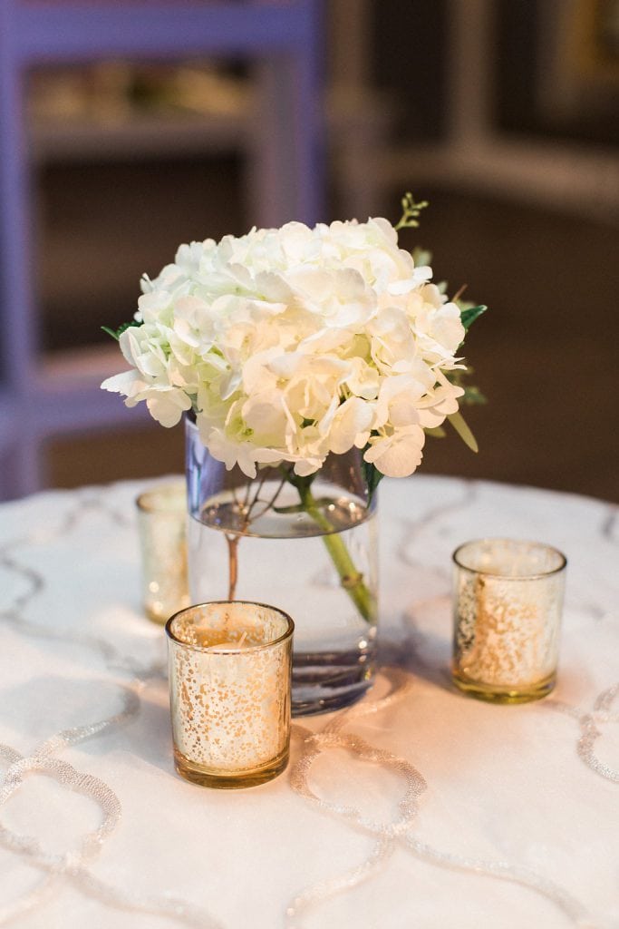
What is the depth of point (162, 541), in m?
1.166
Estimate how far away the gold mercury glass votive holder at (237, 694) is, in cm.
98.2
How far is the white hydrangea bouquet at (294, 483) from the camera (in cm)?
98.4
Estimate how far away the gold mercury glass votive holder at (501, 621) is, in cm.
106.7
